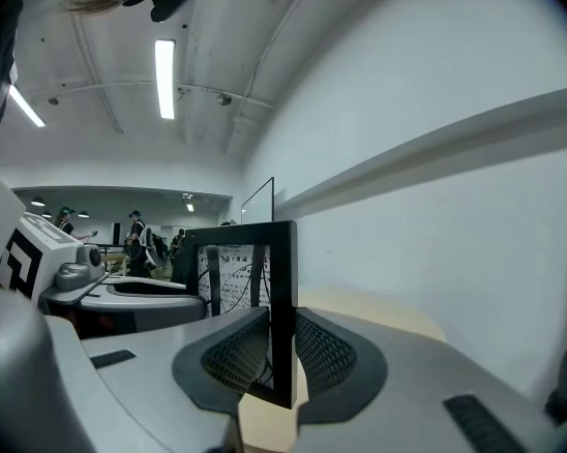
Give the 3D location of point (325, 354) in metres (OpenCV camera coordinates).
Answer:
(0.023, 0.071, 0.070)

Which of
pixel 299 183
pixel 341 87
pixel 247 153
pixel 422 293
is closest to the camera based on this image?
pixel 422 293

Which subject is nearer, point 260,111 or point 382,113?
point 382,113

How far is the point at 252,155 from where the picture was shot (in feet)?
8.687

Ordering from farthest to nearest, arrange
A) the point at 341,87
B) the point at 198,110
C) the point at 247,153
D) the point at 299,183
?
the point at 247,153, the point at 198,110, the point at 299,183, the point at 341,87

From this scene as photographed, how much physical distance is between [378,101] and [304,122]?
753mm

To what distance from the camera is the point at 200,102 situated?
1.868 meters

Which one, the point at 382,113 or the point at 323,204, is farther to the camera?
the point at 323,204

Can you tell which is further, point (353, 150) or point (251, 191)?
point (251, 191)

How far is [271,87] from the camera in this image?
5.336ft

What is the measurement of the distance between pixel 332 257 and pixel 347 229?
0.838ft

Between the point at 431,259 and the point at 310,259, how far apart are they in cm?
96.9

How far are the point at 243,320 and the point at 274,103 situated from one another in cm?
255.8

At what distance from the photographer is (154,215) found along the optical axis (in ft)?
12.894

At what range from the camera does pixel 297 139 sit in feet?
4.483

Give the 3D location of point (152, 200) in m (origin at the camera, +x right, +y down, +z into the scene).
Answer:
(-3.950, -0.801, 3.909)

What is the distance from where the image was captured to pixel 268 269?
4.31 inches

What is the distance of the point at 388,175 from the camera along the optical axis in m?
0.763

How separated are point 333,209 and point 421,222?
0.637m

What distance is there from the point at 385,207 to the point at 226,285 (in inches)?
36.52

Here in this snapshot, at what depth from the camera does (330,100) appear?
959 millimetres

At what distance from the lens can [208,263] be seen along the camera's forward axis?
0.128 meters

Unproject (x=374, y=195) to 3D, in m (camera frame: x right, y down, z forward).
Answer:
(0.546, -0.186, 0.854)
